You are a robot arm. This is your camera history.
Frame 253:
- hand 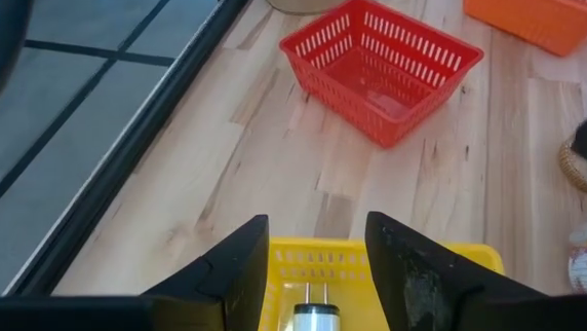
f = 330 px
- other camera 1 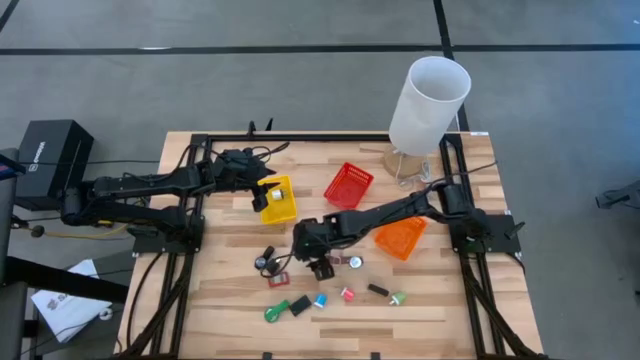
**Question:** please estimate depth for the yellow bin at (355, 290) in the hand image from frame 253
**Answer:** That's 0.241 m.

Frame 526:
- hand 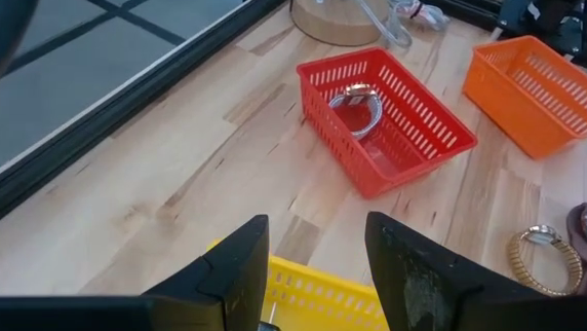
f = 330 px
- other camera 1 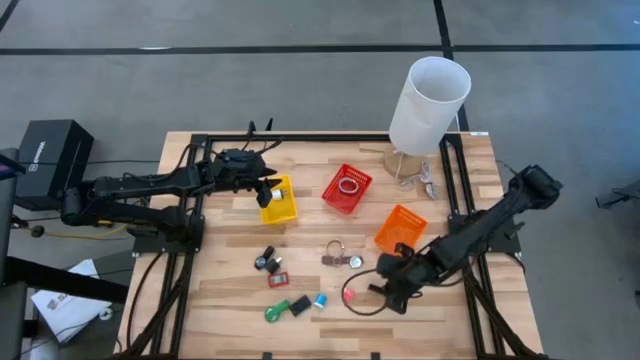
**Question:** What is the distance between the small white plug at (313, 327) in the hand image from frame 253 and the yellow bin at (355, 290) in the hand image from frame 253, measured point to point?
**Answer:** About 0.051 m, straight-line.

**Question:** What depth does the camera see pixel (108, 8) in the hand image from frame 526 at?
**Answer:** Around 1.983 m.

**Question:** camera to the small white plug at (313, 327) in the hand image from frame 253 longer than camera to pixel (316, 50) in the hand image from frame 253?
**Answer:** no

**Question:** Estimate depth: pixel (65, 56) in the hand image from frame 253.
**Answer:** 2.145 m.

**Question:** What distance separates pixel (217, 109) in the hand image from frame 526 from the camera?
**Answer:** Depth: 0.365 m.

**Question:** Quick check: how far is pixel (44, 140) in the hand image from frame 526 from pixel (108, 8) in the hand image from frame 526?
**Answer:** 2.111 m or so.

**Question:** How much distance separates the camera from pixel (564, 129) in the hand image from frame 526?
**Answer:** Maybe 0.328 m.

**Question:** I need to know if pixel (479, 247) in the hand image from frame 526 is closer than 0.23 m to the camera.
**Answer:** no

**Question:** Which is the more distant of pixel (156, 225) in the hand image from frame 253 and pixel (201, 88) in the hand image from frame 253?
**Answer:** Farther: pixel (201, 88) in the hand image from frame 253

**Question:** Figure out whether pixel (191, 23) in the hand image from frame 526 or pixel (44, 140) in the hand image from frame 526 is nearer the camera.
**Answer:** That's pixel (44, 140) in the hand image from frame 526.

